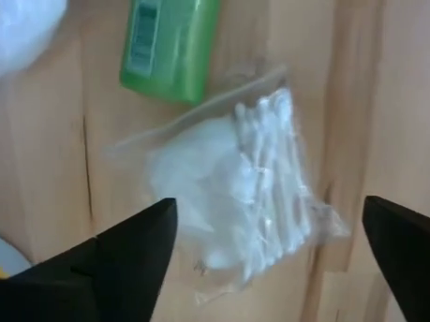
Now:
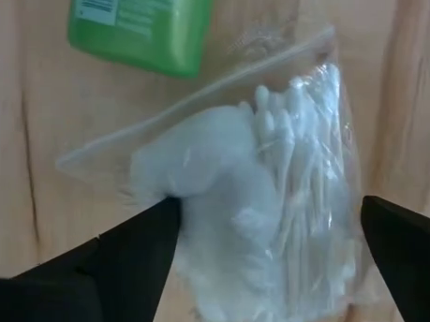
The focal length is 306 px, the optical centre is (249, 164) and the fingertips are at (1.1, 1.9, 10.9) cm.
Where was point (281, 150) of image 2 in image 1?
[253, 146]
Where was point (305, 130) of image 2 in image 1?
[269, 131]
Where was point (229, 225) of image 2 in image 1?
[221, 196]
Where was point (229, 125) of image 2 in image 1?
[219, 130]
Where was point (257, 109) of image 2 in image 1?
[236, 119]
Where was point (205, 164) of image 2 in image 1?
[203, 157]
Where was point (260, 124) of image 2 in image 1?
[240, 129]
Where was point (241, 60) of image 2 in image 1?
[226, 87]
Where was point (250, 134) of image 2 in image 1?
[233, 136]
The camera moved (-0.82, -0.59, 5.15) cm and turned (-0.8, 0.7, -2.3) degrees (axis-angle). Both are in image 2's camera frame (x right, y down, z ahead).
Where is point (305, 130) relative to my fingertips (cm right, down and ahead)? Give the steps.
Match in image 1: (269, 131)
Lens distortion: small
Corrected for the turn = (269, 131) rotated by (0.8, -0.7, 2.3) degrees = (267, 127)
Parallax in x = 267 - 305 = -38 px
Pixels from centre = 267 - 249 = 18 px
Depth = (focal length * move right - pixels from centre * move ahead) / parallax = (306 * (-0.82) - 18 * 5.15) / (-38) = (-250.92 - 92.7) / (-38) = -343.62 / (-38) = 9.0 cm
Right of the camera = (x - centre x) * depth / focal length = (305 - 249) * 9.0 / 306 = 1.6 cm
Down from the camera = (y - centre y) * depth / focal length = (130 - 164) * 9.0 / 306 = -1.0 cm
Offset = (right, down, depth) - fingertips = (1.6, -1.0, 9.0) - (1.1, 1.9, 10.9) = (0.5, -2.9, -1.9) cm
Between the fingers? no
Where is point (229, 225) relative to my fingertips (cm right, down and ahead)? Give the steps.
Match in image 1: (221, 196)
Lens distortion: small
Corrected for the turn = (221, 196) rotated by (0.8, -0.7, 2.3) degrees = (216, 191)
Parallax in y = 191 - 225 = -34 px
Pixels from centre = 191 - 164 = 27 px
Depth = (focal length * move down - pixels from centre * move ahead) / parallax = (306 * (-0.59) - 27 * 5.15) / (-34) = (-180.54 - 139.05) / (-34) = -319.59 / (-34) = 9.4 cm
Right of the camera = (x - centre x) * depth / focal length = (229 - 249) * 9.4 / 306 = -0.6 cm
Down from the camera = (y - centre y) * depth / focal length = (225 - 164) * 9.4 / 306 = 1.9 cm
Offset = (right, down, depth) - fingertips = (-0.6, 1.9, 9.4) - (1.1, 1.9, 10.9) = (-1.7, 0.0, -1.5) cm
Between the fingers? yes
